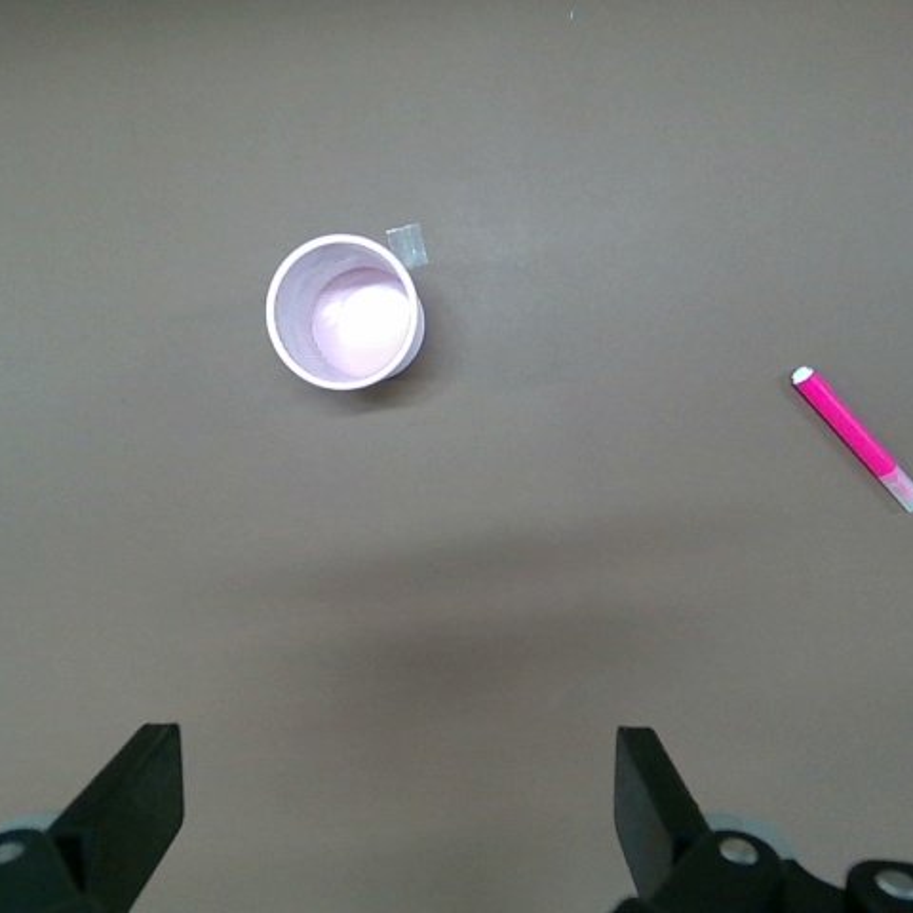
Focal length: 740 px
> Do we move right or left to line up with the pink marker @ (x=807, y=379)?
It's right for the pink marker @ (x=807, y=379).
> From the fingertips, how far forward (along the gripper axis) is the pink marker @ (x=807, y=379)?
Estimated 353 millimeters.
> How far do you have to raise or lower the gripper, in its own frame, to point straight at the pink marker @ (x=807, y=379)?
Move the gripper 91 millimeters up.
